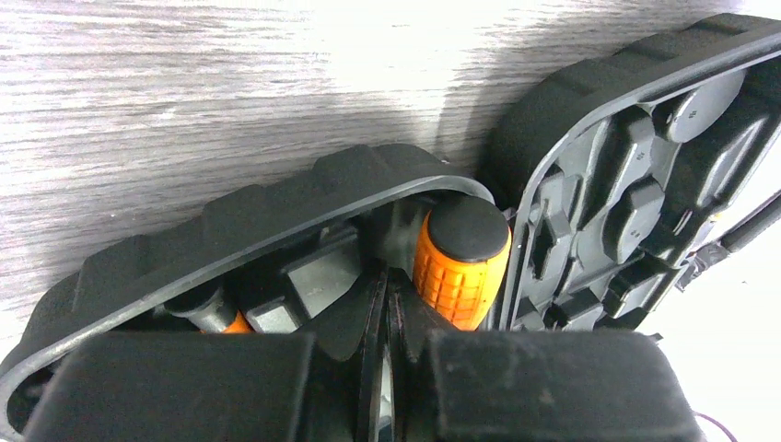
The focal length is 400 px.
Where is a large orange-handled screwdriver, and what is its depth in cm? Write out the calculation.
Pixel: (462, 252)
Edge pixels: (416, 246), (503, 275)
Size in the image = sqrt((503 - 416)**2 + (275 - 246)**2) = 92 px
True size ~ 2.5 cm
Depth = focal length * true size / size in the image = 400 * 2.5 / 92 = 10.9 cm
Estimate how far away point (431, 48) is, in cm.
11.4
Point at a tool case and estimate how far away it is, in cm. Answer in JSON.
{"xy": [630, 145], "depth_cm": 15.7}
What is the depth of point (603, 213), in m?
0.190
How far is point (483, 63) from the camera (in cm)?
12.5
